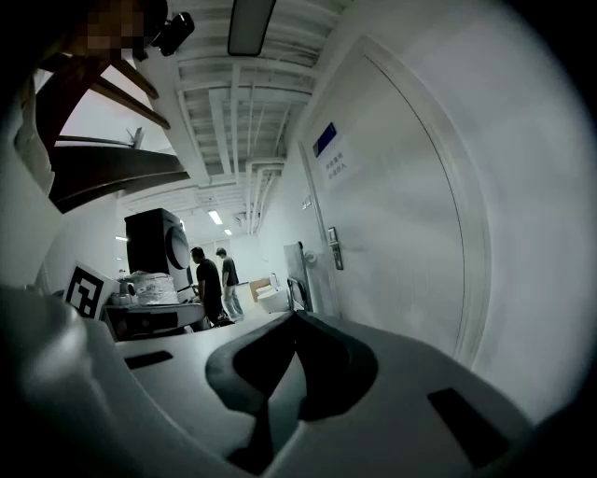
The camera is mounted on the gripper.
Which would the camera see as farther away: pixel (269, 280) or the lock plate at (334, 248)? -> pixel (269, 280)
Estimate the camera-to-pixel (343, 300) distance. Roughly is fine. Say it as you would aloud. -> one hundred six centimetres
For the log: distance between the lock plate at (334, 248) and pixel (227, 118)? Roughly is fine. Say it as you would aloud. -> one hundred sixty-three centimetres
